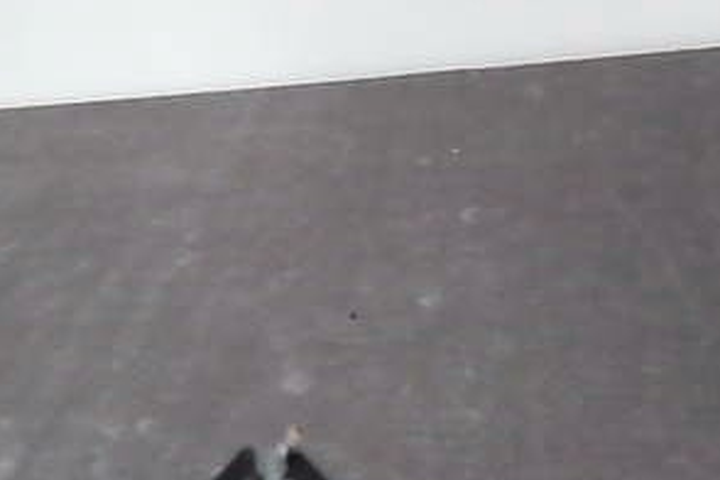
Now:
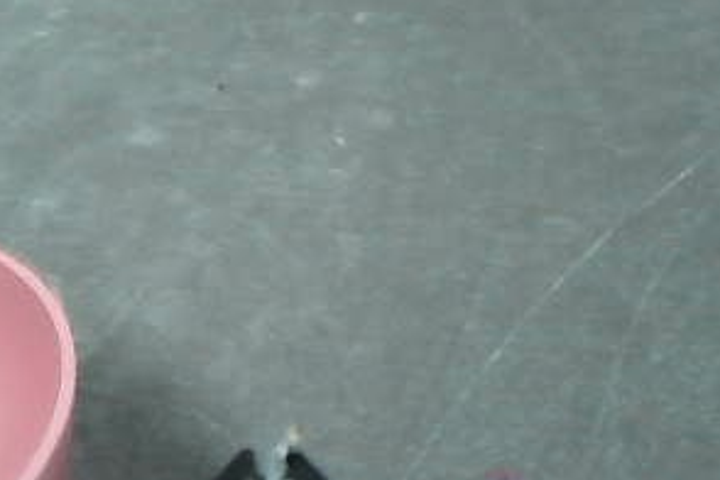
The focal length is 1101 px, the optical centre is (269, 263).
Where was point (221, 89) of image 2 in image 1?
[354, 317]
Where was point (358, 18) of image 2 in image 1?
[466, 216]
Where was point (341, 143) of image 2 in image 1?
[471, 377]
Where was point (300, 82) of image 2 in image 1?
[423, 303]
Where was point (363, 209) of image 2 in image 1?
[502, 457]
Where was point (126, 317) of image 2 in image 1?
out of view
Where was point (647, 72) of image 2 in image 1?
out of view
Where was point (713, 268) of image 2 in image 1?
out of view
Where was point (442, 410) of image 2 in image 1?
out of view
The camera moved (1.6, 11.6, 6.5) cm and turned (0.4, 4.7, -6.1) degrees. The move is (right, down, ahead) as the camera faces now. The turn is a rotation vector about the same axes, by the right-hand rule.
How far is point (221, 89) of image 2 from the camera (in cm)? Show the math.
In image 1: (354, 317)
Lens distortion: small
With the camera's turn undone = (354, 317) rotated by (-0.4, -4.7, 6.1) degrees = (257, 328)
Shift in y = 328 - 89 = 239 px
Pixels from centre = 328 - 263 = 65 px
Depth = (focal length * move down - pixels from centre * move ahead) / shift = (1101 * 11.6 - 65 * 6.5) / 239 = (12771.6 - 422.5) / 239 = 12349.1 / 239 = 51.7 cm
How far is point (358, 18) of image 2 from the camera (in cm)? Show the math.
In image 1: (466, 216)
Lens distortion: small
With the camera's turn undone = (466, 216) rotated by (-0.4, -4.7, 6.1) degrees = (377, 240)
Shift in y = 240 - 18 = 222 px
Pixels from centre = 240 - 263 = -23 px
Depth = (focal length * move down - pixels from centre * move ahead) / shift = (1101 * 11.6 - (-23) * 6.5) / 222 = (12771.6 - (-149.5)) / 222 = 12921.1 / 222 = 58.2 cm
